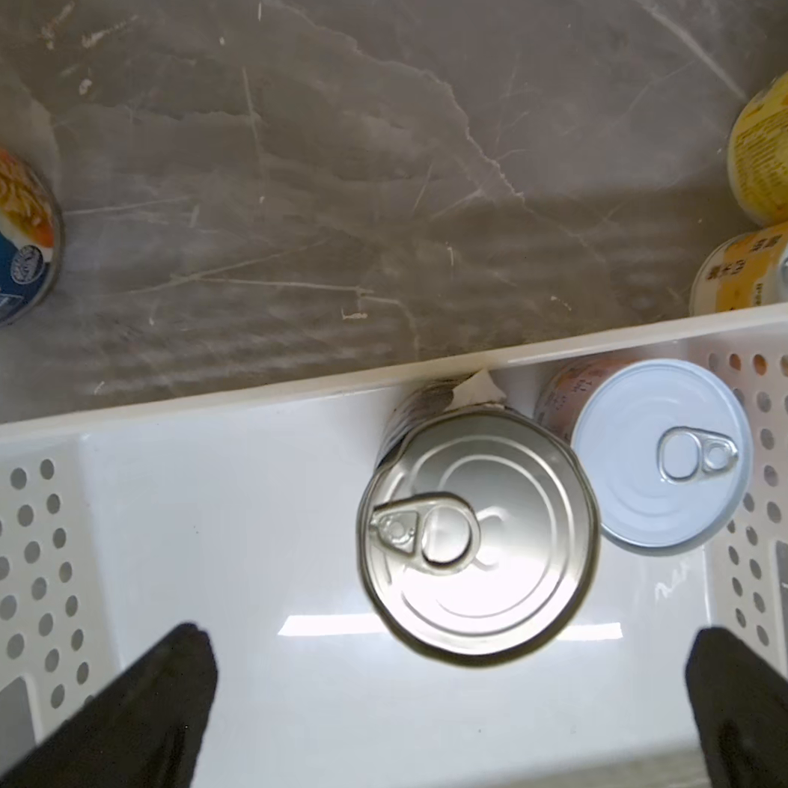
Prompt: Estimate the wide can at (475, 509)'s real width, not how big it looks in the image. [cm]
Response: 7.3 centimeters

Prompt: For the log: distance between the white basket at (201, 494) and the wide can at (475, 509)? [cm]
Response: 16.4 centimeters

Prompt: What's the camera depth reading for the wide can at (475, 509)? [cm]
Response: 15.2 centimeters

